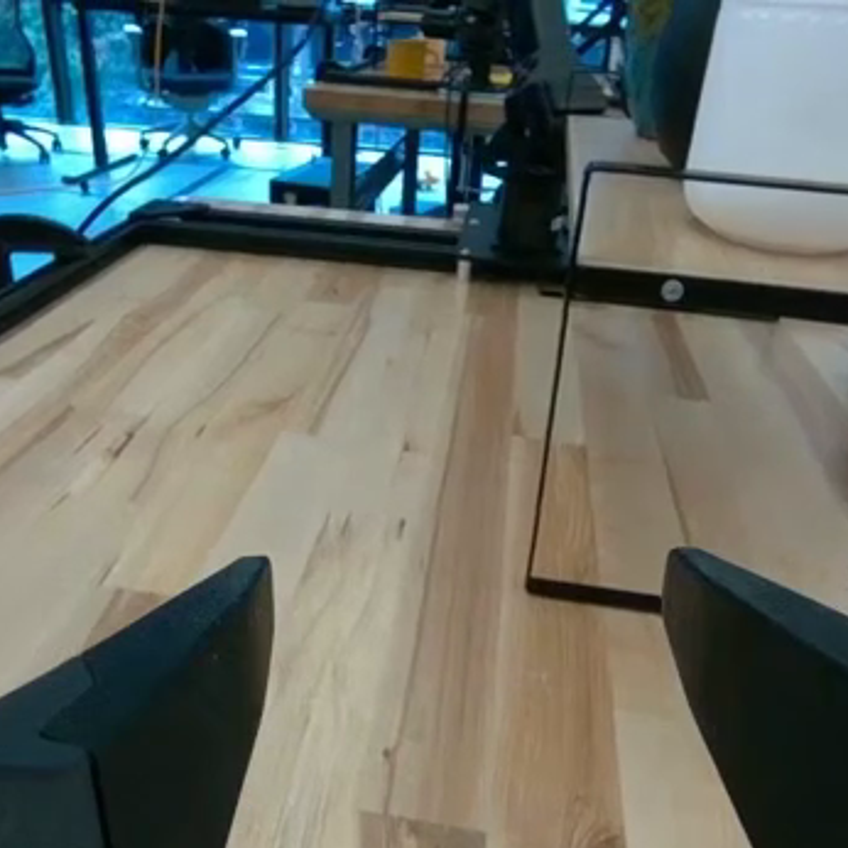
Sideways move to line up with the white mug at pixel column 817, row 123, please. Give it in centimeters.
14.3 cm to the right.
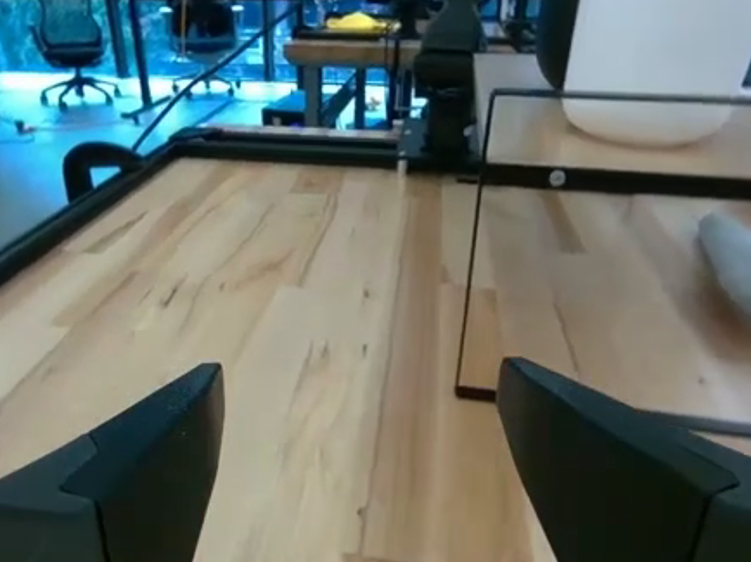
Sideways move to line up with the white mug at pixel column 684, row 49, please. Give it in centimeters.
17.5 cm to the right.
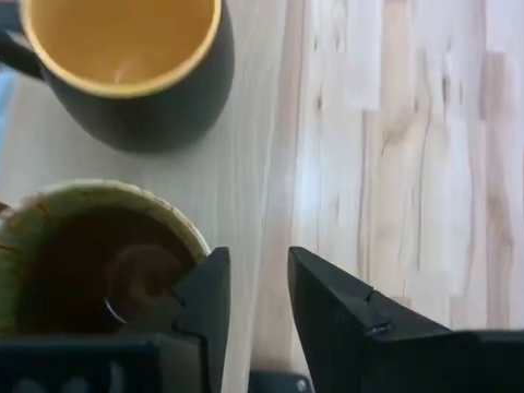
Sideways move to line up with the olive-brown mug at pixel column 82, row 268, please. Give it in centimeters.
9.0 cm to the left.
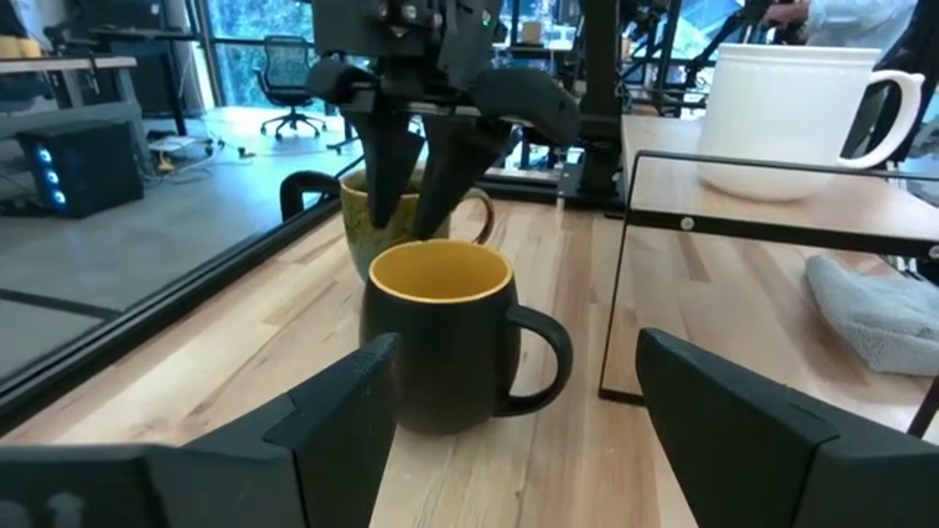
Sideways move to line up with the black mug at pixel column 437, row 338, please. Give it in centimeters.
3.1 cm to the left.
